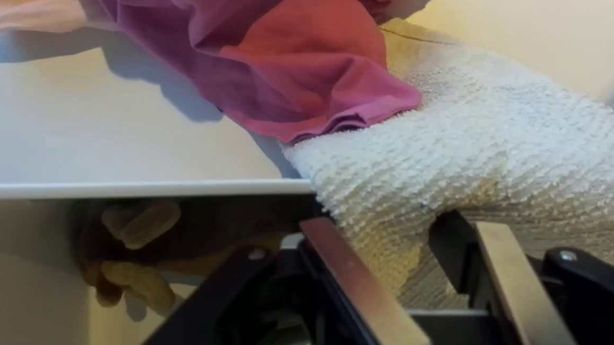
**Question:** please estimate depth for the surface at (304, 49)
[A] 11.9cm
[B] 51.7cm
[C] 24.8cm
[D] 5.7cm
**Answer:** [C] 24.8cm

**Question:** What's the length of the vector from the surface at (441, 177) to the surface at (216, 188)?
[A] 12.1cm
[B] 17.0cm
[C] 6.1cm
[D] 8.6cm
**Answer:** [D] 8.6cm

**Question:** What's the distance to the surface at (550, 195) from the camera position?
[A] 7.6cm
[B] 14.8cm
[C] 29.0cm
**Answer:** [B] 14.8cm

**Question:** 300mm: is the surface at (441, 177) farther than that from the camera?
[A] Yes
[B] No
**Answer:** [B] No

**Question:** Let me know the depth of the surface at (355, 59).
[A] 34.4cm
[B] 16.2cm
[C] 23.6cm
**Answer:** [C] 23.6cm

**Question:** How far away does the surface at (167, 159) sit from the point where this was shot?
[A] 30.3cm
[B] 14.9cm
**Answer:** [A] 30.3cm

